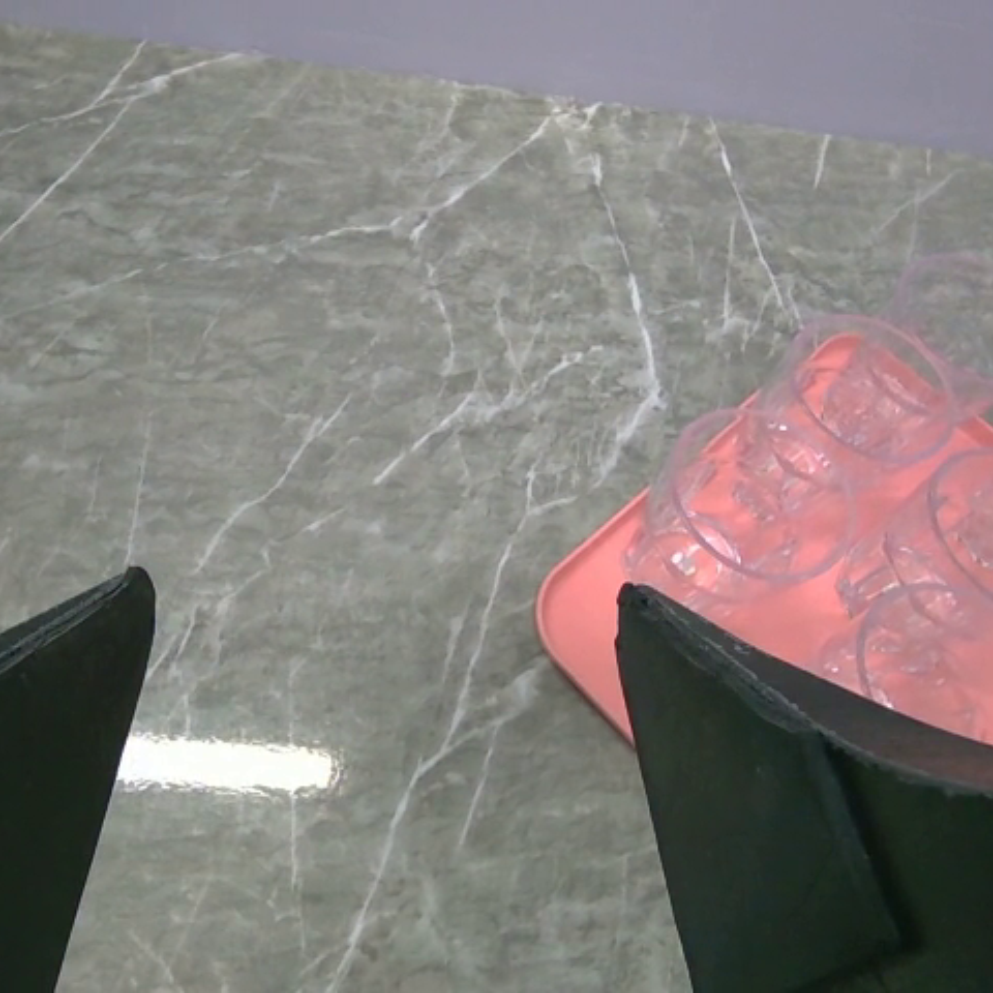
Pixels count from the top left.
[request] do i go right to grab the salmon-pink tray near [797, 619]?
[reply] yes
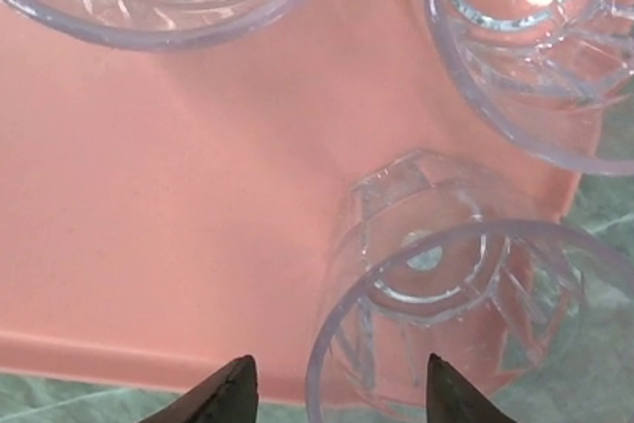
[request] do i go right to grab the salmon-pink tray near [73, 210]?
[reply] no
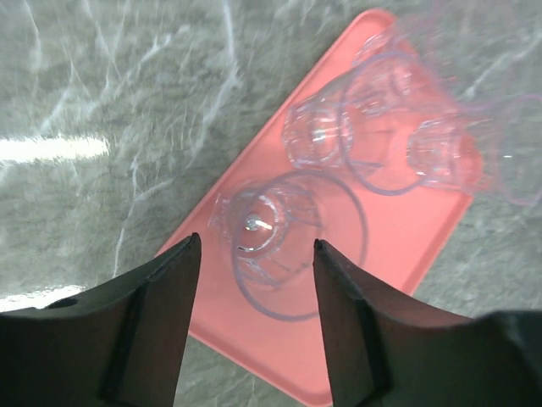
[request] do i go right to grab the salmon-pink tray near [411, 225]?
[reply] yes
